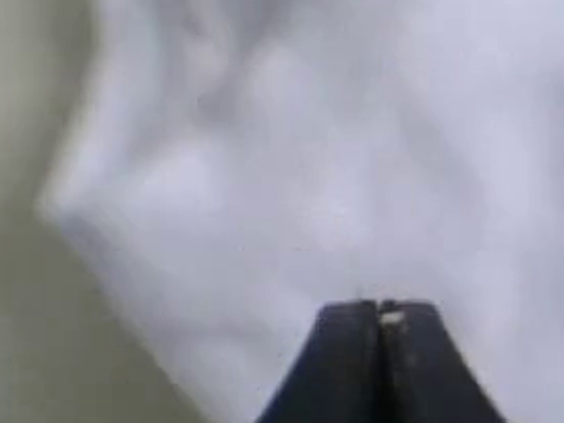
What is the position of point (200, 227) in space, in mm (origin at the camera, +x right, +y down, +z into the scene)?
(-15, 3, 189)

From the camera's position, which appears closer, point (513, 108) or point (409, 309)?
point (409, 309)

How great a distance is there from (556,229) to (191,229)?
0.066 meters

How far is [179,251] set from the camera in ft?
0.628

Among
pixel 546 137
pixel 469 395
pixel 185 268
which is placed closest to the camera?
pixel 469 395

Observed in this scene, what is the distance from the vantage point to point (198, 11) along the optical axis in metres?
0.185

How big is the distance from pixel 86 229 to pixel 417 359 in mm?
110

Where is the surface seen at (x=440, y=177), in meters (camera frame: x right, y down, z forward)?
(0.027, -0.006, 0.173)

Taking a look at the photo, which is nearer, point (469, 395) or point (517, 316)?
point (469, 395)

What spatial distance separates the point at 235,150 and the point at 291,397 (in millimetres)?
95

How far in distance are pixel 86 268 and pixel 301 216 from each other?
4.4 centimetres

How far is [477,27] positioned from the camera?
168mm

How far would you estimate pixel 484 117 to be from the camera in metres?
0.169

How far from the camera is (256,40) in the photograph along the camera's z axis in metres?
0.182

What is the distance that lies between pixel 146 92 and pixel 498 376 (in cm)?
8.1

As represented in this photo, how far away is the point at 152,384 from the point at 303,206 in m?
0.045

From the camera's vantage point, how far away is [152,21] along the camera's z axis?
7.43 inches

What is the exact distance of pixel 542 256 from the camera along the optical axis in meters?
0.168

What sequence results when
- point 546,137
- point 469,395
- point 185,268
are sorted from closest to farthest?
point 469,395 < point 546,137 < point 185,268

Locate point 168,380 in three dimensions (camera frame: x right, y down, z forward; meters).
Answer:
(-0.020, 0.031, 0.195)

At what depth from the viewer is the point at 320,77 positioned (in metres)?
0.178

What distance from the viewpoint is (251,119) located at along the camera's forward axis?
18.4cm

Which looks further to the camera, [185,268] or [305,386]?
[185,268]
